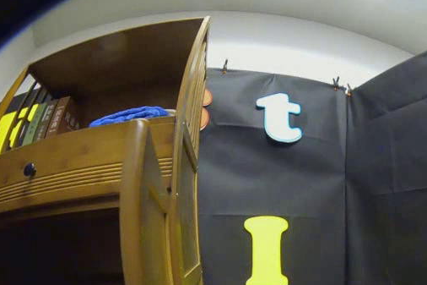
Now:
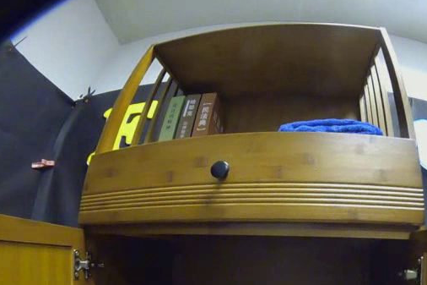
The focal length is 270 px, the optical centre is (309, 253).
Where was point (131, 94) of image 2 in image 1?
[5, 106]
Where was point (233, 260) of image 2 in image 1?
[79, 242]
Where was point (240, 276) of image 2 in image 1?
[85, 256]
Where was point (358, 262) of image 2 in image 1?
hidden
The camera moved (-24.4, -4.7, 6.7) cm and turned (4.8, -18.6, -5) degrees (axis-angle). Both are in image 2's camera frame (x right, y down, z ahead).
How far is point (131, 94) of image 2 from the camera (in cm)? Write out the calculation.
In image 1: (5, 106)
Lens distortion: too large to triangulate
Depth by eye ≈ 40.3 cm
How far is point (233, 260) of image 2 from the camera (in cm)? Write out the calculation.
In image 1: (79, 242)
Lens distortion: too large to triangulate
Depth by eye ≈ 68.8 cm
